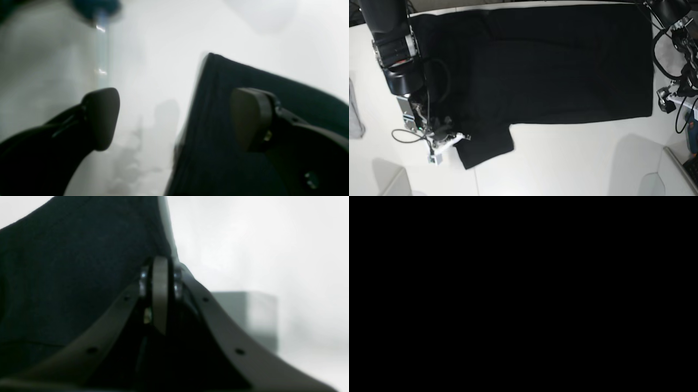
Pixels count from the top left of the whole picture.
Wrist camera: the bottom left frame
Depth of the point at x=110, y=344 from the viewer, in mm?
60 millimetres
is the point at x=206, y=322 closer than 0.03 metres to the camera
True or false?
False
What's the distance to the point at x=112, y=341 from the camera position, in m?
0.062 metres
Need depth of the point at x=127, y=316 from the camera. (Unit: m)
0.075 metres
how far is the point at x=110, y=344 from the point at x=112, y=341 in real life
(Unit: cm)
0.2 centimetres
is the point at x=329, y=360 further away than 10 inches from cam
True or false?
False
